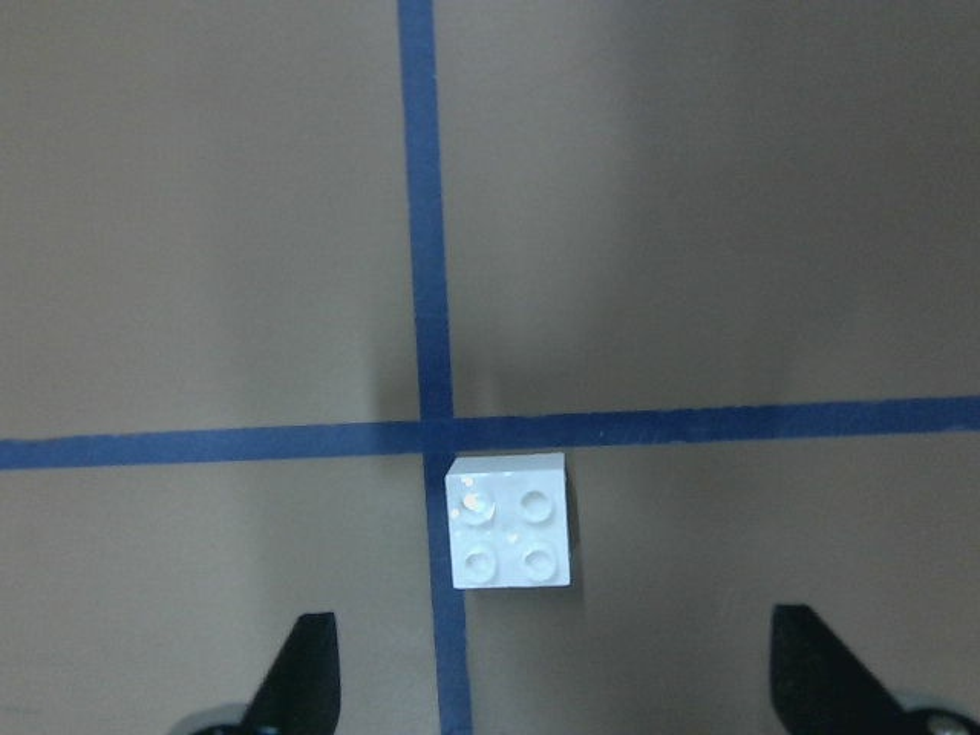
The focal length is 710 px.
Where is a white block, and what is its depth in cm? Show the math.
Location: (506, 501)
Endpoints: (449, 525), (566, 518)
Apparent size = √((566 - 449)² + (525 - 518)²) = 117 px
Real size ≈ 3.1 cm
Distance from the camera = focal length × real size / apparent size = 710 × 3.1 / 117 = 18.8 cm
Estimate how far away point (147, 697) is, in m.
0.225
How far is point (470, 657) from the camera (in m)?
0.214
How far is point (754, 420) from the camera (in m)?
0.198
